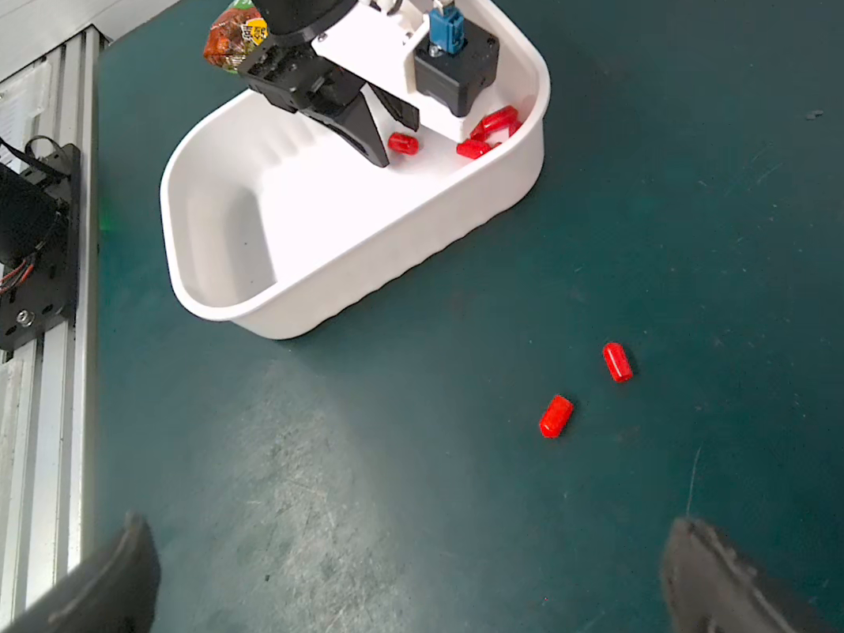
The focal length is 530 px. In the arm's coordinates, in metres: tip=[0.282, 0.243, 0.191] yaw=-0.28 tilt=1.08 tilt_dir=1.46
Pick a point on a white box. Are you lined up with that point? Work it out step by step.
White box: at (352, 277)
Spot straight below the gripper: (520, 609)
Gap right in the image ~ -0.076 m
Gap up in the image ~ 0.156 m
Image right, in the arm's axes = (cos(yaw), sin(yaw)) = (cos(-0.28), sin(-0.28)) = (0.961, -0.276)
Image up, in the arm's axes = (-sin(yaw), cos(yaw)) = (0.276, 0.961)
Move = gap right * image right + gap up * image up = -0.076 * (0.961, -0.276) + 0.156 * (0.276, 0.961) = (-0.030, 0.171) m
New position = tip + move = (0.282, 0.243) + (-0.030, 0.171) = (0.252, 0.414) m
Distance to move = sqrt((-0.030)**2 + 0.171**2) = 0.174 m
Lined up (within 0.02 m)? 0.174 >= 0.02, so no
